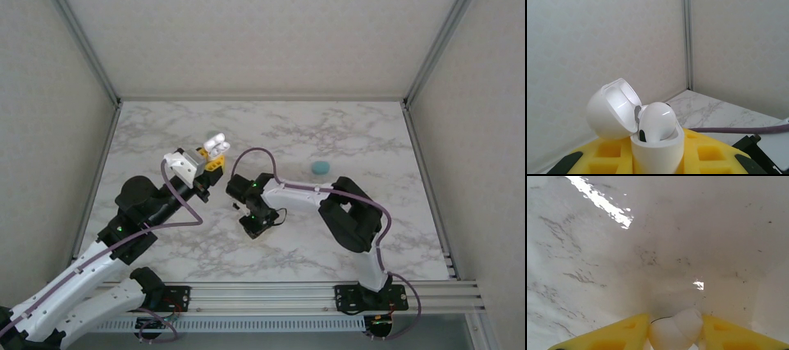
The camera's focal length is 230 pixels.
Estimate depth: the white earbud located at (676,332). 0.084 m.
